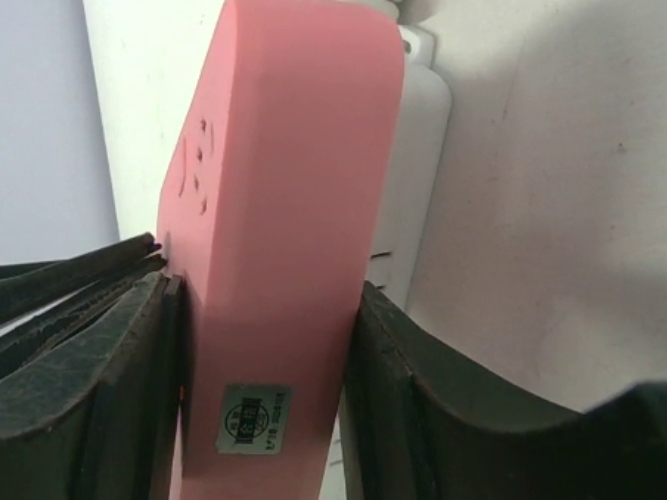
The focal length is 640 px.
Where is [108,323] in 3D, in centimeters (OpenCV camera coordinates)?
(-3.8, 1.2, 10.6)

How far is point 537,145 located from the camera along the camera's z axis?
6.24 inches

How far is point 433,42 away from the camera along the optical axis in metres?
0.18

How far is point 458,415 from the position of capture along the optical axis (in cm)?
6.7

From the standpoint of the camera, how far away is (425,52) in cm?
18.4

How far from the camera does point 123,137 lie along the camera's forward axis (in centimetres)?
64.0

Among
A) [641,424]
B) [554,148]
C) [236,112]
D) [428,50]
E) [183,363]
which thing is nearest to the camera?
[641,424]

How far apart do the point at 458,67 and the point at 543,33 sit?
0.03 m

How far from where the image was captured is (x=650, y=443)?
0.04 m

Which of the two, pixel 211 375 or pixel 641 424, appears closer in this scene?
pixel 641 424

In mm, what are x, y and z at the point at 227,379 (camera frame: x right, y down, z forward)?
(-20, 25, 122)

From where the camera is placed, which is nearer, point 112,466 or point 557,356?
point 112,466

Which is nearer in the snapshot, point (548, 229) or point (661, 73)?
point (661, 73)

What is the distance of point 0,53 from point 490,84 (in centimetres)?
70.6

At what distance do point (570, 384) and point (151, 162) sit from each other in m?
0.44

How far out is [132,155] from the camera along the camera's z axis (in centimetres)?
61.1

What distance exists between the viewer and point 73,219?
0.75m

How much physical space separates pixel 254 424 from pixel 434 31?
121 millimetres

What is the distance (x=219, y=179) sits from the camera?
10.6 centimetres

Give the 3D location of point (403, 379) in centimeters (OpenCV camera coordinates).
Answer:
(0.9, 1.7, 8.7)

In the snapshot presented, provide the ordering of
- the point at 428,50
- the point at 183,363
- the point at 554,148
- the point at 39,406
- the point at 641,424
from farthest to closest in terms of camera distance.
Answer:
the point at 428,50 > the point at 554,148 > the point at 183,363 > the point at 39,406 > the point at 641,424

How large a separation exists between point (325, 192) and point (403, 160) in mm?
77
